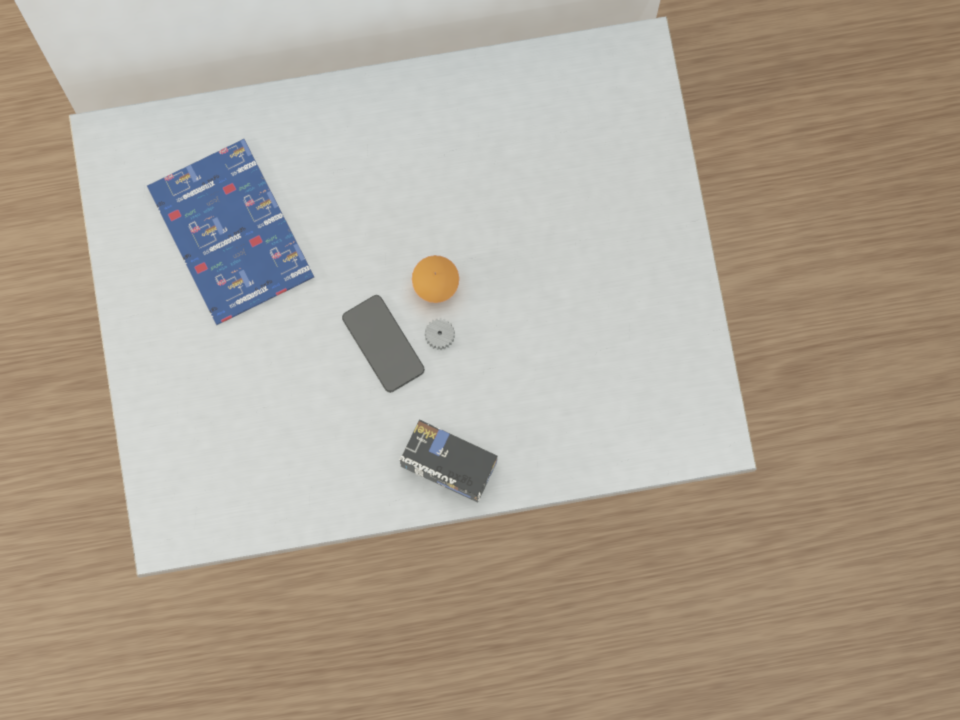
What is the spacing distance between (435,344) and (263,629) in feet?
3.52

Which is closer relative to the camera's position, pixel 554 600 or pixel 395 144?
pixel 395 144

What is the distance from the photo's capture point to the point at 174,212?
3.70 metres

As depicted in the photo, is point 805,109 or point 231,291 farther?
point 805,109

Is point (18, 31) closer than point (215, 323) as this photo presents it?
No

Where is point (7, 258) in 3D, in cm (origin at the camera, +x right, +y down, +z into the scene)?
(-92.0, -19.8, 465.3)

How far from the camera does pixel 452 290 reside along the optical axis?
143.44 inches

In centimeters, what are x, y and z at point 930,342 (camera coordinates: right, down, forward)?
(87.4, -3.4, 463.6)

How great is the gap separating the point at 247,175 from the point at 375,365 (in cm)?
36.1

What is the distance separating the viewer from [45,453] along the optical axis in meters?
4.58

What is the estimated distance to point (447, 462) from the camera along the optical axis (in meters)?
3.57

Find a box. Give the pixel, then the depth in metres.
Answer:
[448,460], 3.570 metres

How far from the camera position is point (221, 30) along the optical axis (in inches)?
144.59

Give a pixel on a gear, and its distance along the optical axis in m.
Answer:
(439, 339), 3.658 m

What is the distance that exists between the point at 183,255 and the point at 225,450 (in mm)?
311

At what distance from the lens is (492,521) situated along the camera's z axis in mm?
4563

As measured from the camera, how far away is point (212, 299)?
3.68 m

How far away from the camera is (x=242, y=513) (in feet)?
11.89

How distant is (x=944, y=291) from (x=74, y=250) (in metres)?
1.70
